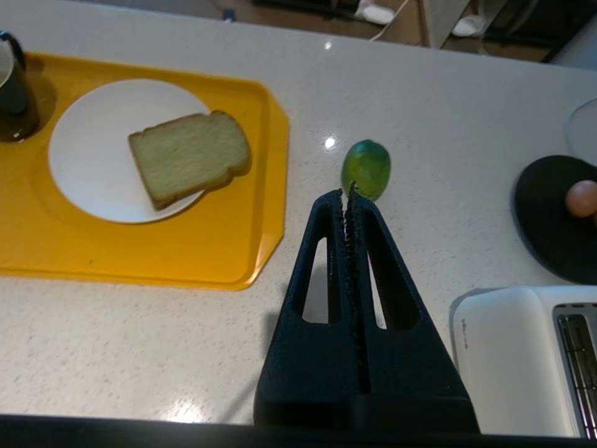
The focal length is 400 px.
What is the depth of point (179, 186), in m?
0.468
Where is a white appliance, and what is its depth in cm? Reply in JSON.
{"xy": [558, 359], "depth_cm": 33.9}
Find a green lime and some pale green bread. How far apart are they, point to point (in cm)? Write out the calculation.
Green lime: at (367, 160), depth ≈ 49.7 cm
Pale green bread: at (191, 151), depth ≈ 48.4 cm
Offset across the image ≈ 21.6 cm
Depth offset = 49.7 − 48.4 = 1.3 cm
Distance = √(offset across the image² + depth offset²) = √(21.6² + 1.3²) = 21.6 cm
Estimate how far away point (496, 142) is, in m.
0.620
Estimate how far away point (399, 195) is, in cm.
55.6
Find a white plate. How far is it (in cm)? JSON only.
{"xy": [130, 104], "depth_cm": 51.7}
